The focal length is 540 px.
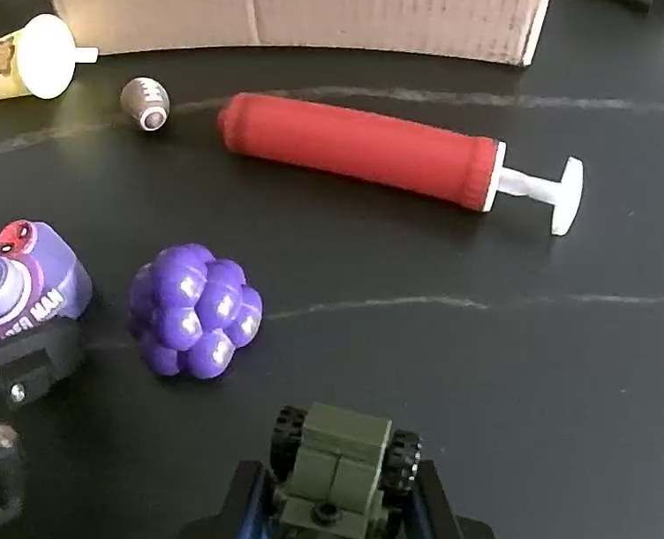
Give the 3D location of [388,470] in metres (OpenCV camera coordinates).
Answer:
(0.011, 0.039, 0.100)

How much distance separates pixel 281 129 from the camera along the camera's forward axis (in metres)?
0.187

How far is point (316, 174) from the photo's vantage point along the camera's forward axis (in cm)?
19.9

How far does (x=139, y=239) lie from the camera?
18.5cm

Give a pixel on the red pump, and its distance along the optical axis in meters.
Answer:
(370,147), 0.181 meters

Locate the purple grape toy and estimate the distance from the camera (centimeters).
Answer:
(198, 312), 14.3 centimeters

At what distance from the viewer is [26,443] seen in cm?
14.2

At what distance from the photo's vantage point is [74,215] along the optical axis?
7.61 inches

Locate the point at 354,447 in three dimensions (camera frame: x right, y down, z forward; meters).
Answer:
(0.004, 0.033, 0.096)

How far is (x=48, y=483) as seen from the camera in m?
0.135

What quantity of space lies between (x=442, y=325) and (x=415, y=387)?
0.073 ft

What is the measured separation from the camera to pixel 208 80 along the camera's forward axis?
23.8 centimetres

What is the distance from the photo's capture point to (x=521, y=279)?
0.171 metres

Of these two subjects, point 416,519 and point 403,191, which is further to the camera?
point 403,191

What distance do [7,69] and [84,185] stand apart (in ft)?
0.283

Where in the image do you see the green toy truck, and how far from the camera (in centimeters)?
[340,488], 9.4 centimeters

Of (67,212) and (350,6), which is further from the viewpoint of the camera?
(350,6)

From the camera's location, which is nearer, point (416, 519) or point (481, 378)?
point (416, 519)

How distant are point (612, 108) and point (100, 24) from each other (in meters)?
0.252

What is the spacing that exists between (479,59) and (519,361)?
0.155 meters
